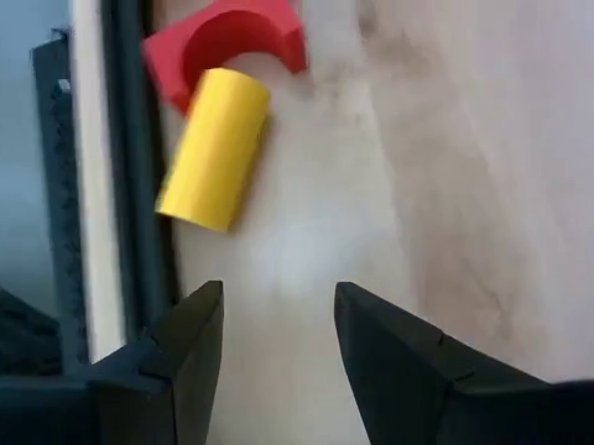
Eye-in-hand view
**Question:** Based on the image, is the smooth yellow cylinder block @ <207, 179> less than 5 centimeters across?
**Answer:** yes

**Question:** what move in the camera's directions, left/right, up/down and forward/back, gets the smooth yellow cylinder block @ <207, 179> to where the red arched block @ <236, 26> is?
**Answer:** right by 1.1 centimeters, up by 6.5 centimeters, forward by 1.3 centimeters

